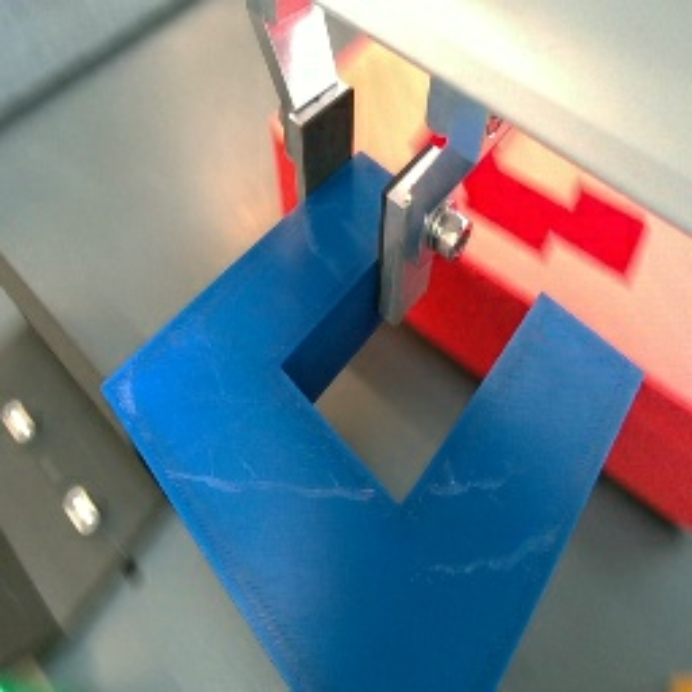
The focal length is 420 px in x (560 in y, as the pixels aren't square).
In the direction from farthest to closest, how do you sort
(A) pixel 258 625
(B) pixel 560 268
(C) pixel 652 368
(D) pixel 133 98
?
1. (D) pixel 133 98
2. (B) pixel 560 268
3. (C) pixel 652 368
4. (A) pixel 258 625

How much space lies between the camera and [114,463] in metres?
0.188

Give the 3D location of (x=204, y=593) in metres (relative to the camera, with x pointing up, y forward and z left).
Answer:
(-0.075, 0.170, 0.054)

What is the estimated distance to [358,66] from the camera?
23.8cm

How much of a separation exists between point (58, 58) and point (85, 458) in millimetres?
261

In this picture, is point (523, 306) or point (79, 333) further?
point (79, 333)

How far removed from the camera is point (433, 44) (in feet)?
0.228

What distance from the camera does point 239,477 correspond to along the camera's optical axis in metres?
0.097

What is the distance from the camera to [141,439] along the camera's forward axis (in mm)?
101

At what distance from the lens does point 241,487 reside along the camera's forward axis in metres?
0.096

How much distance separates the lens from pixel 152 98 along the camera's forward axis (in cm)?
31.9

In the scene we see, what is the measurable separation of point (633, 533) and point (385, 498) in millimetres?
148

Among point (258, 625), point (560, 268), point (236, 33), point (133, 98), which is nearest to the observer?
point (258, 625)

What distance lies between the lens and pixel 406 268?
12.1cm

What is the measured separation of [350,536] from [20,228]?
0.905 feet

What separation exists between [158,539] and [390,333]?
0.433 ft

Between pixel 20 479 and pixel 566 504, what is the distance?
0.212 m

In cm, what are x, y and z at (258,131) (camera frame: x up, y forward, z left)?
(11.5, 30.1, 5.7)

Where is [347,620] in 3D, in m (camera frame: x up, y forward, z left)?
(-0.041, 0.083, -0.002)

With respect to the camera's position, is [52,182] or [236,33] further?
[236,33]

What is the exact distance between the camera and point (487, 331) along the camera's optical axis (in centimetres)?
18.8

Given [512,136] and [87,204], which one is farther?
[87,204]

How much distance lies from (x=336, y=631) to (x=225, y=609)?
10.2 cm
